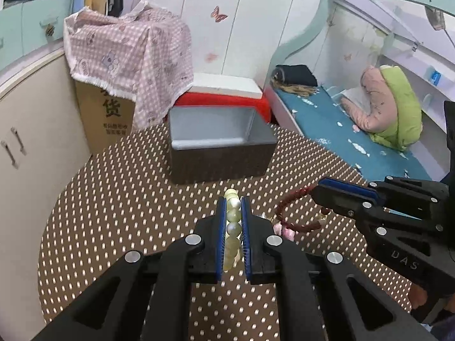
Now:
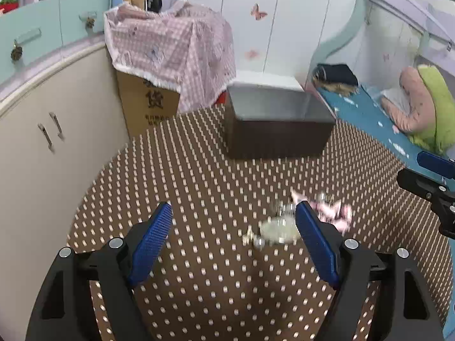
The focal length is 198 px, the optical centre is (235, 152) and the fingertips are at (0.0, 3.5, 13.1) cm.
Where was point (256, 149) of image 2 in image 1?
[198, 172]
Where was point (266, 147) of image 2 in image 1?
[208, 170]
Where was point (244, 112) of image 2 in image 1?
[180, 140]
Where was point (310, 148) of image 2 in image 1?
[253, 169]
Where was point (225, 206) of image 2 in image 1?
[168, 232]
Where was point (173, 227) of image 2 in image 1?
[123, 254]
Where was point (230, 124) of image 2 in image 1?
[169, 149]
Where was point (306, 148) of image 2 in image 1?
[249, 169]
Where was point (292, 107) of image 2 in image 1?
[236, 128]
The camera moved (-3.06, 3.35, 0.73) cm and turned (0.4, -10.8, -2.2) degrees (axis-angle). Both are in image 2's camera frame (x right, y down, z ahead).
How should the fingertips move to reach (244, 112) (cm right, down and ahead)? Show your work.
Match in image 1: (180, 140)
Lens distortion: small
Corrected for the turn = (180, 140) rotated by (-0.4, 10.8, 2.2) degrees = (219, 140)
Shift in y = 140 - 112 = 28 px
Pixels from centre = 140 - 152 = -12 px
Depth = (focal length × move down - pixels from centre × move ahead) / shift = (198 × 3.35 - (-12) × 0.73) / 28 = (663.3 - (-8.76)) / 28 = 672.06 / 28 = 24.0 cm
Right of the camera = (x - centre x) × depth / focal length = (244 - 235) × 24.0 / 198 = 1.1 cm
Down from the camera = (y - centre y) × depth / focal length = (112 - 152) × 24.0 / 198 = -4.8 cm
Offset = (right, down, depth) - fingertips = (1.1, -4.8, 24.0) - (0.0, 3.5, 13.1) = (1.1, -8.3, 10.9) cm
Between the fingers? no
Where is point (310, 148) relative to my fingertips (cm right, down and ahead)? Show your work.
Match in image 1: (253, 169)
Lens distortion: small
Corrected for the turn = (253, 169) rotated by (-0.4, 10.8, 2.2) degrees = (291, 172)
Shift in y = 172 - 148 = 24 px
Pixels from centre = 172 - 152 = 20 px
Depth = (focal length × move down - pixels from centre × move ahead) / shift = (198 × 3.35 - 20 × 0.73) / 24 = (663.3 - 14.6) / 24 = 648.7 / 24 = 27.0 cm
Right of the camera ≈ 10.9 cm
Down from the camera ≈ -0.6 cm
Offset = (right, down, depth) - fingertips = (10.9, -0.6, 27.0) - (0.0, 3.5, 13.1) = (10.9, -4.1, 13.9) cm
Between the fingers? no
